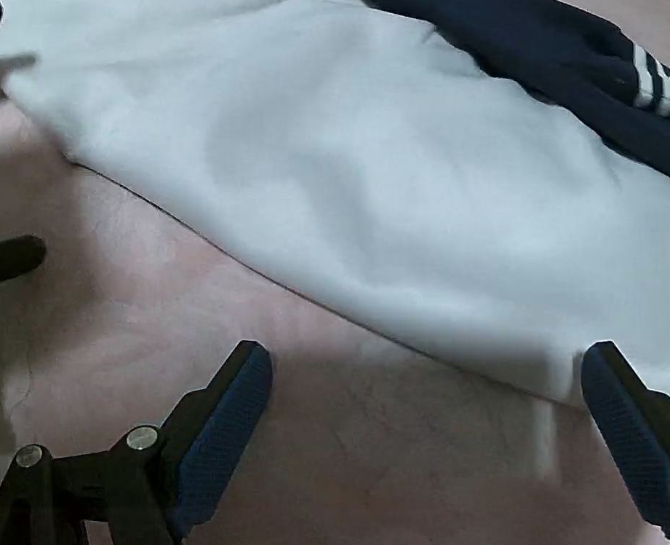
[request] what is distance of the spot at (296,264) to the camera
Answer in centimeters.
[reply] 13.9 cm.
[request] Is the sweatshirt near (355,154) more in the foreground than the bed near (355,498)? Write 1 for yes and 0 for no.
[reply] 0
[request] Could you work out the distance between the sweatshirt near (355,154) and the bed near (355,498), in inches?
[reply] 4.7 in.
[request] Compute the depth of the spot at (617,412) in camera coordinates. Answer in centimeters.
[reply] 8.1 cm.
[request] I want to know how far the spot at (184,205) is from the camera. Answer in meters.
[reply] 0.149 m.
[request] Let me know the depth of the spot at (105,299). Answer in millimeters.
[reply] 130 mm.
